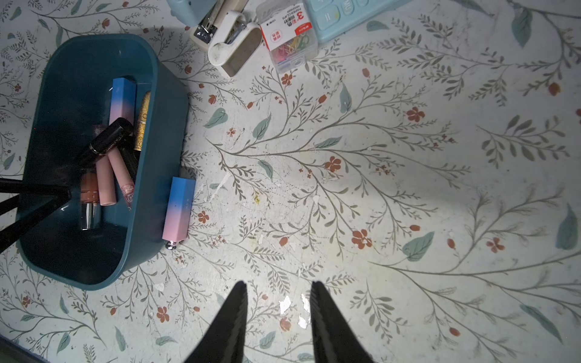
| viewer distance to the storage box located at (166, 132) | 220 mm |
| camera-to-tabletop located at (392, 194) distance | 201 mm |
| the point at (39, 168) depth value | 229 mm |
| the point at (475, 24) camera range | 196 mm |
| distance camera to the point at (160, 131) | 211 mm |
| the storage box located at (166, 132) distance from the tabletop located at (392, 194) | 243 mm |
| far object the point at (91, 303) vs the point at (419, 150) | the point at (91, 303) |
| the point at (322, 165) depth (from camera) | 220 mm |
